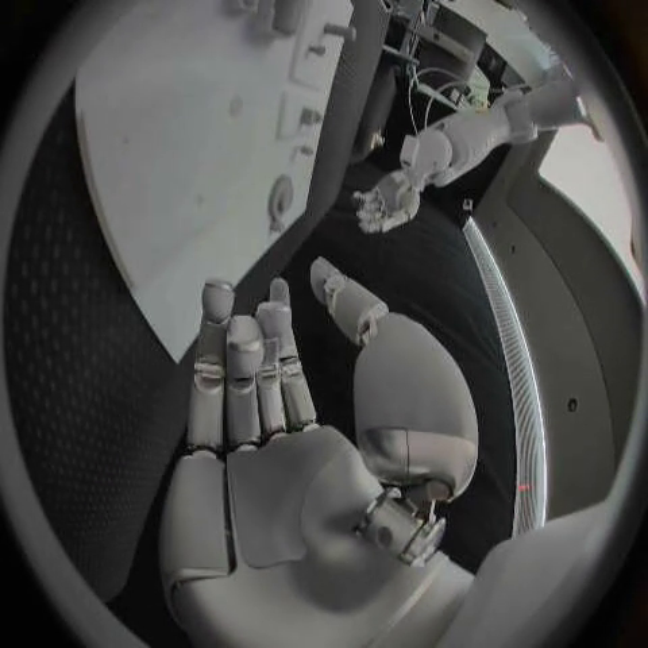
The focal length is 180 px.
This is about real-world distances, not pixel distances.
The straight-line distance between pixel [188, 231] and pixel [277, 124] is 15.7 centimetres.
From the lens, pixel [188, 231] is about 13.5 centimetres away.
Of pixel [280, 215] and pixel [277, 124], nearest the camera position is pixel [277, 124].
